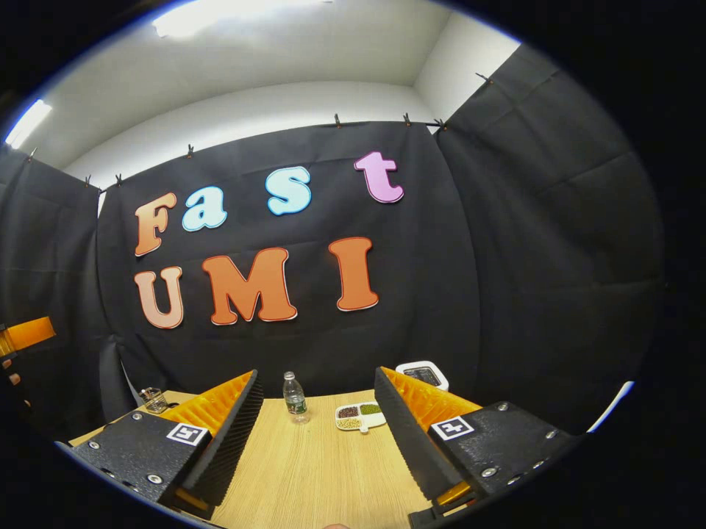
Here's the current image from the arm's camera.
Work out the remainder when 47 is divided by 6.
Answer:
The remainder is 5.
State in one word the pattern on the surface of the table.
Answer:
Woodgrain
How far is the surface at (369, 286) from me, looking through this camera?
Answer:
92.8 centimetres
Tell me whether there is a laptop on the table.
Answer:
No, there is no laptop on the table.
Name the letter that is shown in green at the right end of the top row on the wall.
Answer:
It's a t, but it's purple.
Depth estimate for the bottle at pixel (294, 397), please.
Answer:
58.7 centimetres
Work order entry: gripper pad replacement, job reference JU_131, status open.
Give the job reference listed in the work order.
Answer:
The job reference is JU_131.
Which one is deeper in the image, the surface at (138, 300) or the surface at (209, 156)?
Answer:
the surface at (209, 156)
